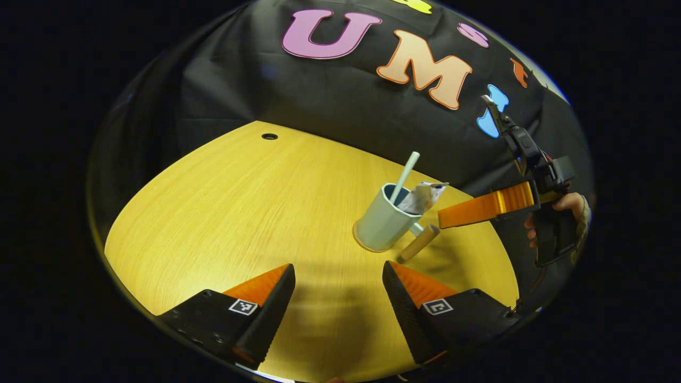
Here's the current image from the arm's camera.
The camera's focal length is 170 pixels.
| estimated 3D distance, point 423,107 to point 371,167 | 33.9 cm |
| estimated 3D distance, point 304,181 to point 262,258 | 20.6 cm |
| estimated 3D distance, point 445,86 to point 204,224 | 81.9 cm |
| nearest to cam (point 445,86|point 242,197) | Point 242,197 |
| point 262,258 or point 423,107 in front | Point 262,258 |
